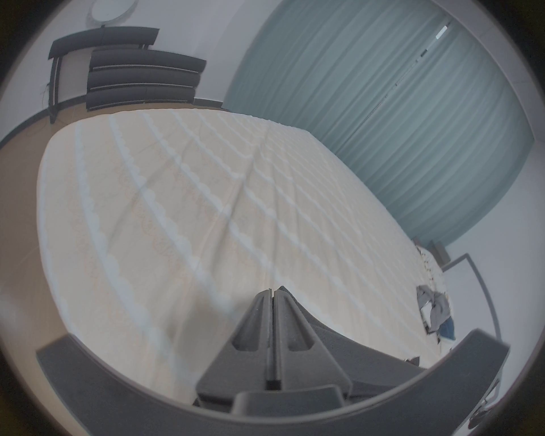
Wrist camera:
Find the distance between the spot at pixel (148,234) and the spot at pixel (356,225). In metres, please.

0.510 metres.

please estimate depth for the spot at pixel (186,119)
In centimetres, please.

30.2 centimetres.

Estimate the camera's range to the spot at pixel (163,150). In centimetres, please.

21.0 centimetres.

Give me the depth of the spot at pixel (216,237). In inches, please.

7.0 inches.

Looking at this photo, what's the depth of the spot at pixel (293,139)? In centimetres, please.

67.7 centimetres.

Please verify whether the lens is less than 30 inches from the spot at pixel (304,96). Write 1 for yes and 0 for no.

0

